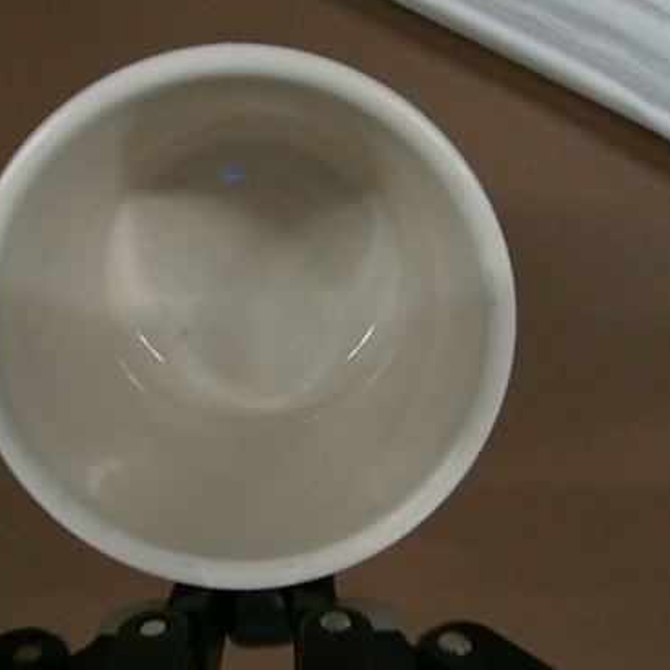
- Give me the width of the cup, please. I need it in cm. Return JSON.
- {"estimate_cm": 10.5}
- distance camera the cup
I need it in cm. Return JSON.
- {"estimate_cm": 20.3}
